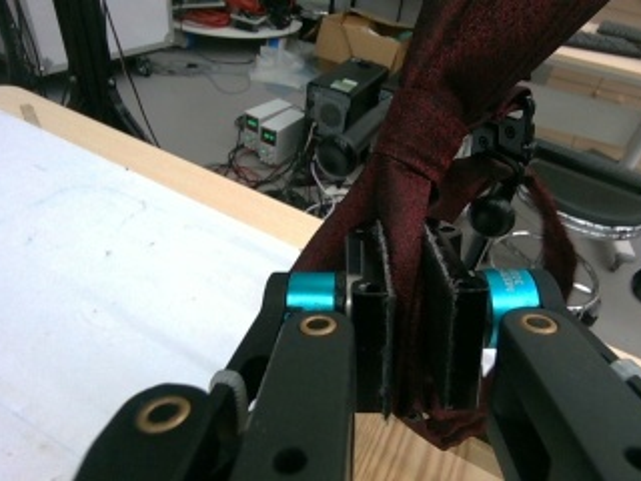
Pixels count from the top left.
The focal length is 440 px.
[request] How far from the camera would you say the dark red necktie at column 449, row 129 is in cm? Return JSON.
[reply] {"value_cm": 8.8}
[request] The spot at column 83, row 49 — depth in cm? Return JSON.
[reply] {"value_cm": 116.6}
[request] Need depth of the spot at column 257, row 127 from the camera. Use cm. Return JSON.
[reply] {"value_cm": 163.4}
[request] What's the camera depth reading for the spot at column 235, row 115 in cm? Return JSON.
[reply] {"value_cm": 197.6}
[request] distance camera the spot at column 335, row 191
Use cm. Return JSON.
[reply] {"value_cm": 149.2}
